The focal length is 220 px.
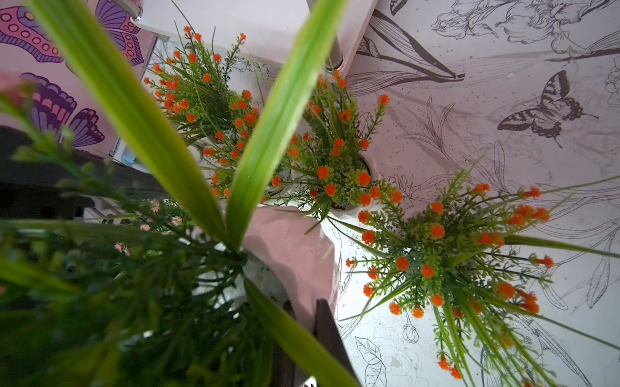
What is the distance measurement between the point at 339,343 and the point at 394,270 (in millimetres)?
109

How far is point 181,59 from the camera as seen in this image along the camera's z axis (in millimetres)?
253

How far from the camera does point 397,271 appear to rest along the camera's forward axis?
16.3 centimetres

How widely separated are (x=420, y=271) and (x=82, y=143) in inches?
30.55

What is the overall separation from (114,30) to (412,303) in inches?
30.84

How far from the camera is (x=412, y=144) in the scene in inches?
12.36

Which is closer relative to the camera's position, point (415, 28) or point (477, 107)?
point (477, 107)

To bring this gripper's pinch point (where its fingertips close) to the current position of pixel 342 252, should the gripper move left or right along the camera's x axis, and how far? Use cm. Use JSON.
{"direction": "right", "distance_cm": 5.8}

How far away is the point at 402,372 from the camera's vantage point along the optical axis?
0.29 metres

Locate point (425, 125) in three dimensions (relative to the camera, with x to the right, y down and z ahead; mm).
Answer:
(173, -86, 311)

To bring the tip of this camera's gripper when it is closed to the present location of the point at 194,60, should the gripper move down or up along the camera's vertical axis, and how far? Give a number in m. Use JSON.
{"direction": "up", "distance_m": 0.183}

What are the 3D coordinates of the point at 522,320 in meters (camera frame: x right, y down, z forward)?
(0.255, 0.142, 0.254)

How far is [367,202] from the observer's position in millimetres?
162

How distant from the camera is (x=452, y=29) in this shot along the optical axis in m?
0.31

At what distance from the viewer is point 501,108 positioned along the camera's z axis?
28.2cm

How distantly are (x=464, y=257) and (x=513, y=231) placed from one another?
3.2cm

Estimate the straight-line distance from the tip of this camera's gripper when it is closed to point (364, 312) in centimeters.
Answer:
25.8

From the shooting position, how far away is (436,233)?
0.470ft

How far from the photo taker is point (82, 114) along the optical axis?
53.3 cm

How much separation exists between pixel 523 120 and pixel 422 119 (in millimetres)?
113

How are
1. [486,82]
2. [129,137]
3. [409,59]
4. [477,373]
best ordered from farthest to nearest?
1. [409,59]
2. [486,82]
3. [477,373]
4. [129,137]

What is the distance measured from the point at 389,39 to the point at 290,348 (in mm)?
406

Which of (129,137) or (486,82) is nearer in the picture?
(129,137)

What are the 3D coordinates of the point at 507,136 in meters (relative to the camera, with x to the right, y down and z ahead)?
(0.259, -0.063, 0.277)

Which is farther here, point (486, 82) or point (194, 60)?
point (486, 82)

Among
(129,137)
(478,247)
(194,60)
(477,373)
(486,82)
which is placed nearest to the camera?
(129,137)

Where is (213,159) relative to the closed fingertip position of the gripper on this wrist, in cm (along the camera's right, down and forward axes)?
(-10.0, -8.2, 14.6)
